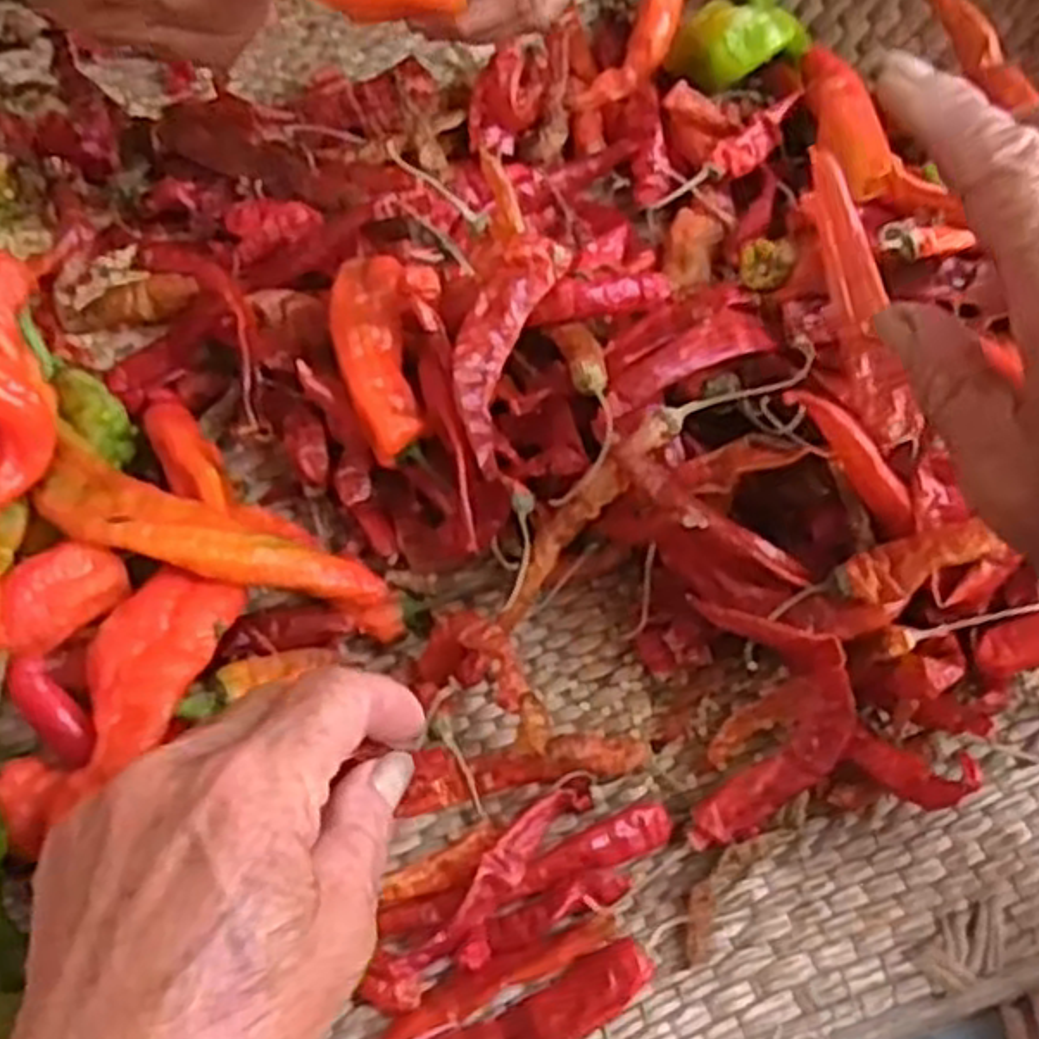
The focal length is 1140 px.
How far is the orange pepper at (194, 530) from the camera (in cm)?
37.9
